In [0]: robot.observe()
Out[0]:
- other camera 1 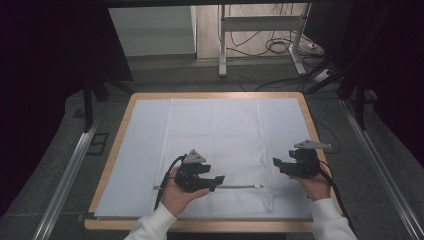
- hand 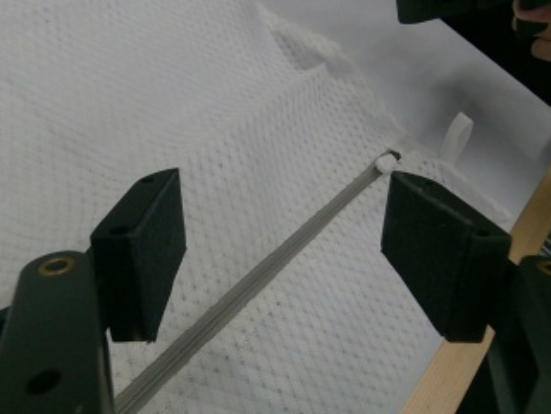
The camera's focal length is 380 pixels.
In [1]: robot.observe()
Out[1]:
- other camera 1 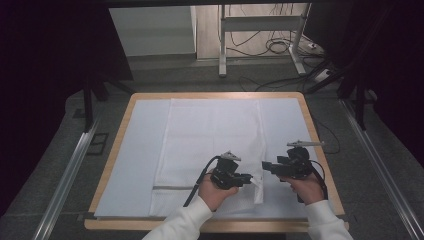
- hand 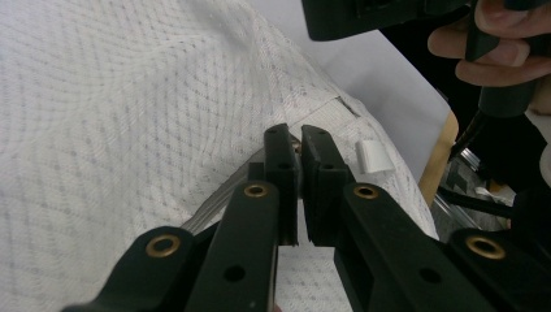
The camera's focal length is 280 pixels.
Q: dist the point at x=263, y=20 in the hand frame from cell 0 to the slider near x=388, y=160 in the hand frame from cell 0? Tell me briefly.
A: My estimate is 15.6 centimeters.
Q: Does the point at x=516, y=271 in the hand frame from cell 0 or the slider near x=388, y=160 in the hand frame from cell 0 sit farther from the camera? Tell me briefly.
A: Probably the slider near x=388, y=160 in the hand frame from cell 0.
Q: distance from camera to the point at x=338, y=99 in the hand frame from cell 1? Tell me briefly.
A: Somewhere near 16.3 centimeters.
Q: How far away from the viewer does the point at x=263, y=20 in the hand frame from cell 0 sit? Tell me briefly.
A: Its depth is about 30.0 centimeters.
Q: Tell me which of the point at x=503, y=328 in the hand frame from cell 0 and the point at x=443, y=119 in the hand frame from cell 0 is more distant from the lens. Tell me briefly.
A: The point at x=443, y=119 in the hand frame from cell 0 is the more distant one.
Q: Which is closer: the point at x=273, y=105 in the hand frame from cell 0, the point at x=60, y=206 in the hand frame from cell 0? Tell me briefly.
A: The point at x=60, y=206 in the hand frame from cell 0 is closer to the camera.
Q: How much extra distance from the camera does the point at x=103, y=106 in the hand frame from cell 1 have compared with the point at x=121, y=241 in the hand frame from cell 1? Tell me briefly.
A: I'd say 2.5 centimeters.
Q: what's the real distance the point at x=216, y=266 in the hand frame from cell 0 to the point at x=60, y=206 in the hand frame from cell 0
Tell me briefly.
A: About 8.2 centimeters apart.
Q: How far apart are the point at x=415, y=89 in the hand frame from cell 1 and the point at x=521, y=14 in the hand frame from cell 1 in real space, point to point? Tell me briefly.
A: Roughly 17.4 centimeters in a straight line.
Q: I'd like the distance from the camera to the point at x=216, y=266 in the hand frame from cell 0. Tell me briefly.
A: 18.8 centimeters.
